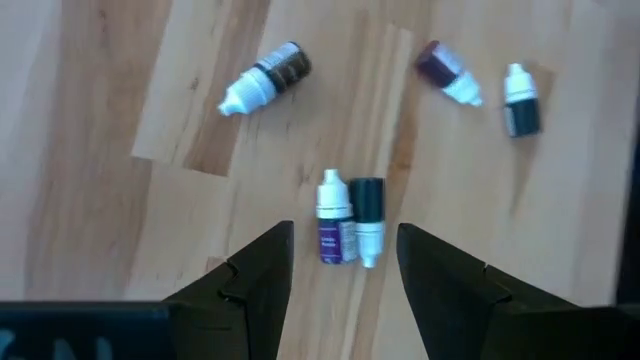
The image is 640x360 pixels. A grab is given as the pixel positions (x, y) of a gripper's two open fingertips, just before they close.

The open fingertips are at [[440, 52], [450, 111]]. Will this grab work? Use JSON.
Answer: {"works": false, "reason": "slips"}

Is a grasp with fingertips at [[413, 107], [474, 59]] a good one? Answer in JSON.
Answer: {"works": true}

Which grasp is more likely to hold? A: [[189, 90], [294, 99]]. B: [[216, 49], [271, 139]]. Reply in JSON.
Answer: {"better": "B", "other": "slips"}

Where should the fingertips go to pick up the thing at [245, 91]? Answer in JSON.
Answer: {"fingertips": [[236, 51], [286, 118]]}

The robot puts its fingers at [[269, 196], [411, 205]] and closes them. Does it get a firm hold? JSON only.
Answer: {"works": true}

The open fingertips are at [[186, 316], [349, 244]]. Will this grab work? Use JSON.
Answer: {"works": false, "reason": "finger_hits_object"}

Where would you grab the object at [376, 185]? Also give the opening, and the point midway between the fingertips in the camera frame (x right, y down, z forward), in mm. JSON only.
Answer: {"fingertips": [[292, 218], [391, 218]], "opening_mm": 59, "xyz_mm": [13, 20, 179]}

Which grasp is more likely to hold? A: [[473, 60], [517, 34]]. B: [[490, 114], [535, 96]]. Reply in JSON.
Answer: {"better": "B", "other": "misses"}

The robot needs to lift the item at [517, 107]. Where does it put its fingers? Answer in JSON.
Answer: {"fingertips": [[482, 112], [543, 99]]}

